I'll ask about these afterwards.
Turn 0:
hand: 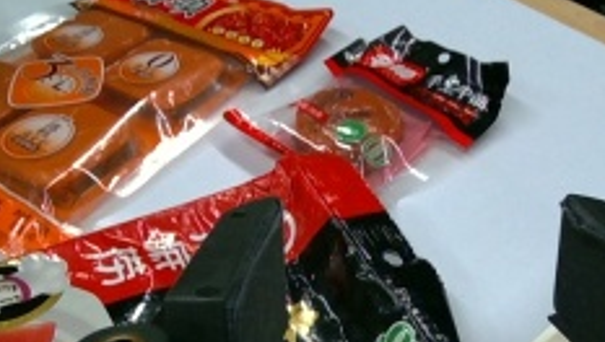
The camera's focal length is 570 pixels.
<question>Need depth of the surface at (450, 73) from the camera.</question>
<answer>Close to 36.0cm.</answer>
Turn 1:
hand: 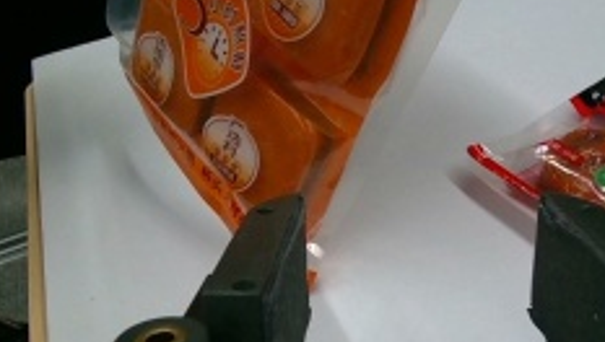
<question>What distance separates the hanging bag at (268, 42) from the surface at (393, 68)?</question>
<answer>It comes to 5.8cm.</answer>
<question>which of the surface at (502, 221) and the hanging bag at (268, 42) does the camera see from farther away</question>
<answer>That would be the surface at (502, 221).</answer>
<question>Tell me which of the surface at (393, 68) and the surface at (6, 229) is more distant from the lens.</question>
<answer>Probably the surface at (6, 229).</answer>
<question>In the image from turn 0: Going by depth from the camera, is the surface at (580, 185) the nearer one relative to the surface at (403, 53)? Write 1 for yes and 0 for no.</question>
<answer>1</answer>
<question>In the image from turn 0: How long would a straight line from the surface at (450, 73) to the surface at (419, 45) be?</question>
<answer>Estimated: 3.7cm.</answer>
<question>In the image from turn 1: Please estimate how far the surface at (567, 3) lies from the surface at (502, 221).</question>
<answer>26.8cm or so.</answer>
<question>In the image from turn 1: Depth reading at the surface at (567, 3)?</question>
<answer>Somewhere near 45.3cm.</answer>
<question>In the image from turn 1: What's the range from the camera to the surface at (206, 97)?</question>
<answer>27.0cm or so.</answer>
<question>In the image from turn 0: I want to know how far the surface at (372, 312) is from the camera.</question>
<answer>22.0cm from the camera.</answer>
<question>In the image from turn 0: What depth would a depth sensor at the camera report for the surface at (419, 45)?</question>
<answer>The camera is 38.3cm from the surface at (419, 45).</answer>
